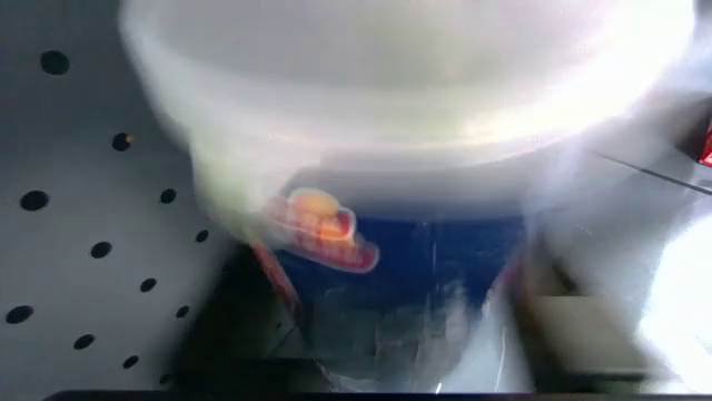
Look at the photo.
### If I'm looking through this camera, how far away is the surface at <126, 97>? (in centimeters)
9.4 centimeters

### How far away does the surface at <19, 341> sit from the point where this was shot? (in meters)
0.101 meters

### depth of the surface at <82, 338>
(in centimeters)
11.5 centimeters

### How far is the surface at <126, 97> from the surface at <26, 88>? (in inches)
0.8 inches

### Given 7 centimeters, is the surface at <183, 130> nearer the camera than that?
no

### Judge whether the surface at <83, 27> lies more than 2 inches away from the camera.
yes

